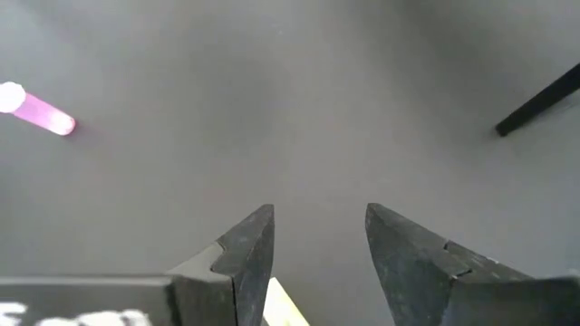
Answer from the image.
Operator: From the wrist camera, does the pink white-capped bottle show up left or right of the gripper?
(1) right (2) left
Robot: 2
Operator: If the hand keeps moving straight where it points, how far until the fingertips are level with the pink white-capped bottle?
(1) 111 mm (2) 75 mm (3) 164 mm
Robot: 3
